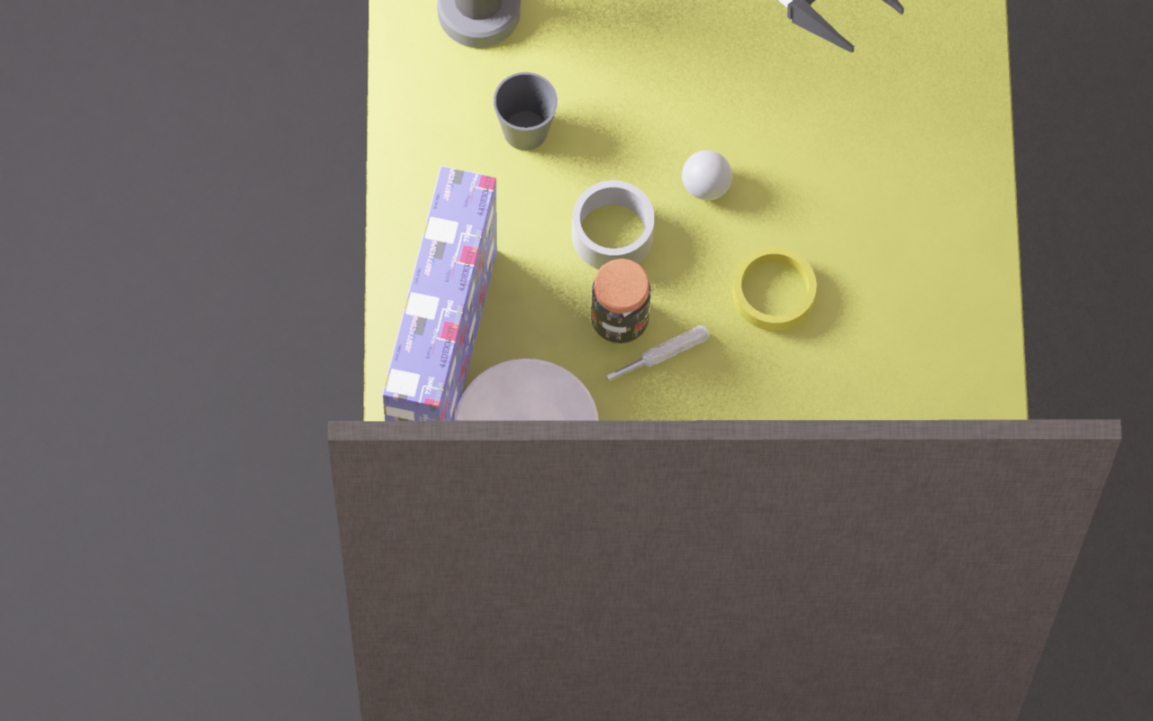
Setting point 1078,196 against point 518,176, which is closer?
point 518,176

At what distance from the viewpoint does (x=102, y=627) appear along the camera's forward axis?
546.6cm

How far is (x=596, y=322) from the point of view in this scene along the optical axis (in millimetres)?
4587

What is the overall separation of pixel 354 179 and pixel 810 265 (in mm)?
1216

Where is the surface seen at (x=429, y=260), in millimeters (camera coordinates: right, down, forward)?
(-158, -107, 4435)

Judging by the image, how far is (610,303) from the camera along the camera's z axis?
14.847 feet

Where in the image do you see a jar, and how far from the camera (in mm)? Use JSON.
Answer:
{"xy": [621, 301], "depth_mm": 4526}

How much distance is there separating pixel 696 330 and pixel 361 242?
1169 mm

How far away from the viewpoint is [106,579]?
18.015 ft

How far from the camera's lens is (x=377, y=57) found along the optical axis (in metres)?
4.745

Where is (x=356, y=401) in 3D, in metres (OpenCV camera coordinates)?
(-0.299, 0.056, 5.592)

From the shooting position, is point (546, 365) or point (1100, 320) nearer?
point (546, 365)

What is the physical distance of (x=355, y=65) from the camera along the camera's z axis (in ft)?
18.976

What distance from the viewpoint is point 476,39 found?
15.506 feet

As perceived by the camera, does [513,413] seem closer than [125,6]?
Yes

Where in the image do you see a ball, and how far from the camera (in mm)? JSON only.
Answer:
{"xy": [707, 175], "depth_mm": 4634}

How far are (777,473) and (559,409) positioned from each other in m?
0.595

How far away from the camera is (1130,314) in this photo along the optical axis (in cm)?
565.4

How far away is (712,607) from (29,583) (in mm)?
1395
